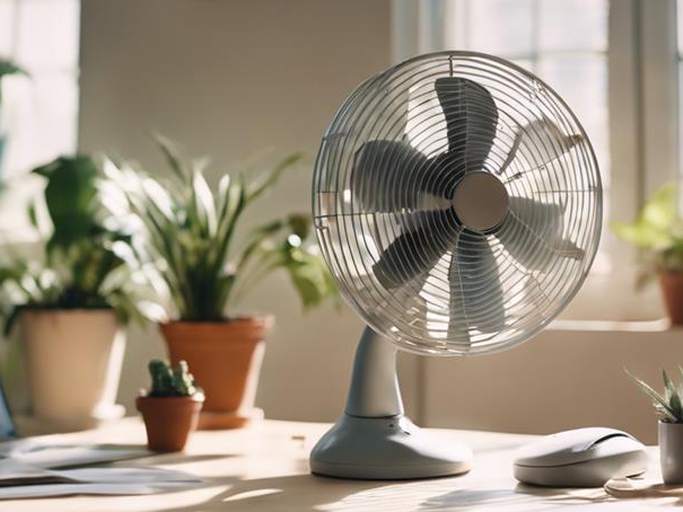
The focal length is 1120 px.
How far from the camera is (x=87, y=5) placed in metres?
2.93

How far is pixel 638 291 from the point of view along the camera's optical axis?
96.7 inches

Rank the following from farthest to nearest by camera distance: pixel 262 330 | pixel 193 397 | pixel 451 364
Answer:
1. pixel 451 364
2. pixel 262 330
3. pixel 193 397

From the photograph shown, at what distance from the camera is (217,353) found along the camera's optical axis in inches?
81.5

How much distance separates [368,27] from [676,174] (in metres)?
0.78

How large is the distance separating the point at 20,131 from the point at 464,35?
52.4 inches

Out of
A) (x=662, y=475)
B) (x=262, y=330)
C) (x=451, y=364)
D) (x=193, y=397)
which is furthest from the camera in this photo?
(x=451, y=364)

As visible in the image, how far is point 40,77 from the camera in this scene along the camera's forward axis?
3219 mm

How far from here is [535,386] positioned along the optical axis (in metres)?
2.45

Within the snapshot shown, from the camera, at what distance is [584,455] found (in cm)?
136

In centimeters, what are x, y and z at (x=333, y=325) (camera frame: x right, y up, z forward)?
(-2, -16, 262)

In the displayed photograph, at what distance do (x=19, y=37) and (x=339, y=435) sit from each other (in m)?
2.19

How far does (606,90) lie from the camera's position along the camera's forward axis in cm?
263

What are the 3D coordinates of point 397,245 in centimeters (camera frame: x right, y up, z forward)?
(7, 1, 145)

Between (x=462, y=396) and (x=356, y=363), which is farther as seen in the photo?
(x=462, y=396)

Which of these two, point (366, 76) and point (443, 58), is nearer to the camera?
point (443, 58)

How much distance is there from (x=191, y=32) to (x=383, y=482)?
1681 mm

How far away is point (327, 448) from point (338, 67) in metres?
1.36

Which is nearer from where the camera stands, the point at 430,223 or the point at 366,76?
the point at 430,223

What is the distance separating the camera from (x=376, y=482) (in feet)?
4.68

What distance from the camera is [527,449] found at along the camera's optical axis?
4.63 ft

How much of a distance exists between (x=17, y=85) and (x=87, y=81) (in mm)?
439

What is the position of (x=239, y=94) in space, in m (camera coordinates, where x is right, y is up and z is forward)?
(-0.25, 0.40, 2.75)
